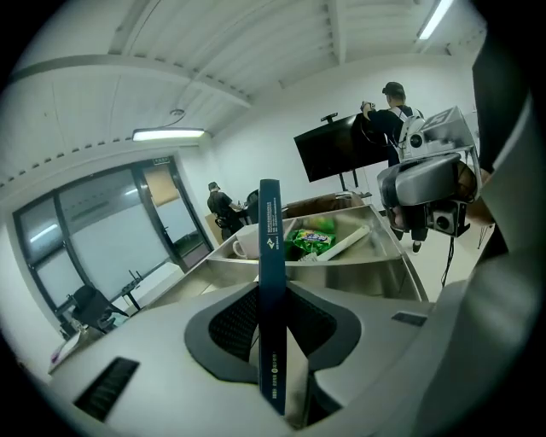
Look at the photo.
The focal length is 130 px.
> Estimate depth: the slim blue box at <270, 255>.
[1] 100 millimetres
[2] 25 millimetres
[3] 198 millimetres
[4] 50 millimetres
[1]
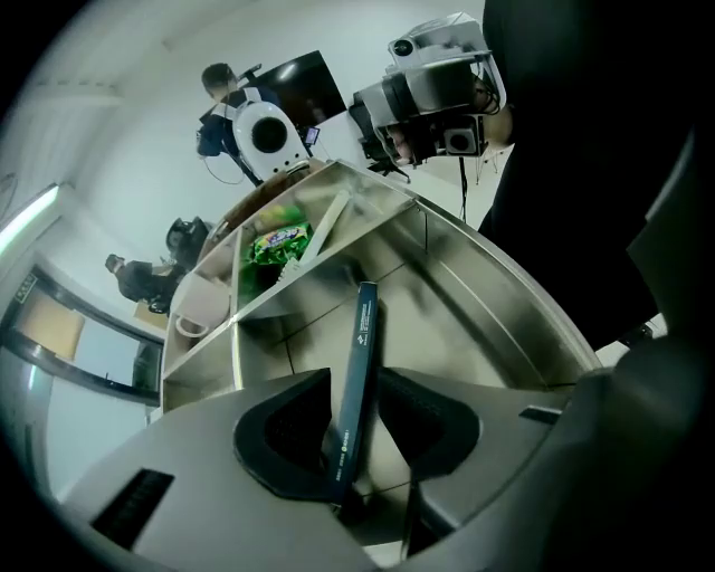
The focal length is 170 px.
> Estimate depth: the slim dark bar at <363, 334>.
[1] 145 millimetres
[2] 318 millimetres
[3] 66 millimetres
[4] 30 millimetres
[1]
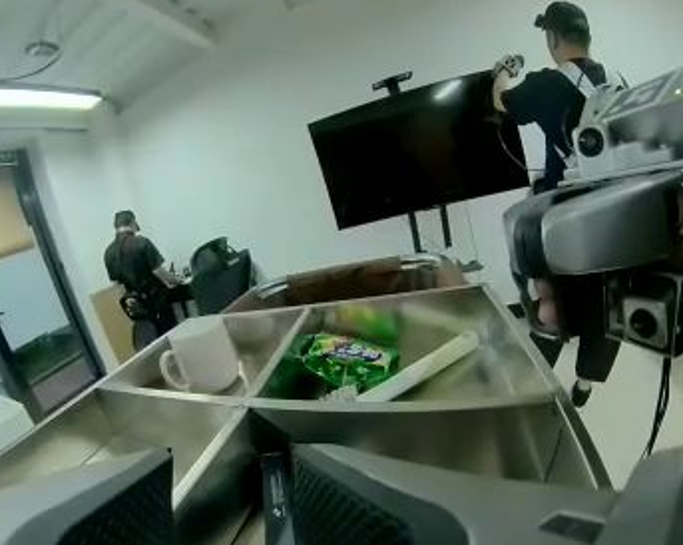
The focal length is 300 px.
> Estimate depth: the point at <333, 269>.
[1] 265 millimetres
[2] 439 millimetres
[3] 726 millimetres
[3]
